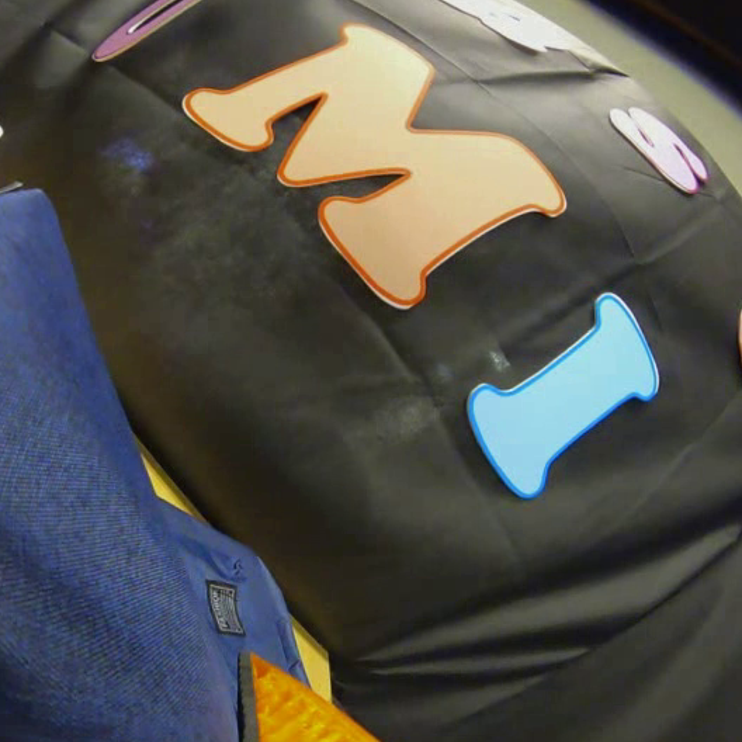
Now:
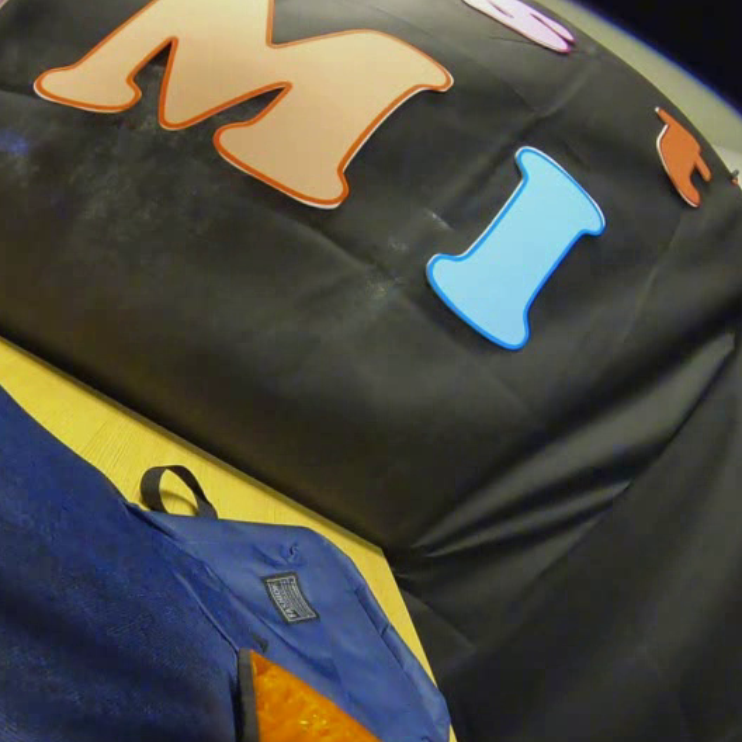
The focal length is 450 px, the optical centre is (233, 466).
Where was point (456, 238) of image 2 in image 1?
[508, 372]
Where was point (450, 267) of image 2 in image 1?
[492, 400]
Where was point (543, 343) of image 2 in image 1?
[554, 499]
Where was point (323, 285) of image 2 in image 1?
[367, 383]
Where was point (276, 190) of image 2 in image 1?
[357, 276]
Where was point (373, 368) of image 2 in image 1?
[382, 476]
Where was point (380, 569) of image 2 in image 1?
[320, 666]
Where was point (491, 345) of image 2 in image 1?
[504, 488]
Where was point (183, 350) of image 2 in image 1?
[210, 402]
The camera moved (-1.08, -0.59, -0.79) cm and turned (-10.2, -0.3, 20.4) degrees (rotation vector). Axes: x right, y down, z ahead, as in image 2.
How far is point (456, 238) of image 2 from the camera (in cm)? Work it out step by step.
Same point in image 1: (508, 372)
Lens distortion: too large to triangulate
Depth: about 41.8 cm
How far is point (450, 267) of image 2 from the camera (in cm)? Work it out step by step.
Same point in image 1: (492, 400)
Lens distortion: too large to triangulate
Depth: about 43.8 cm
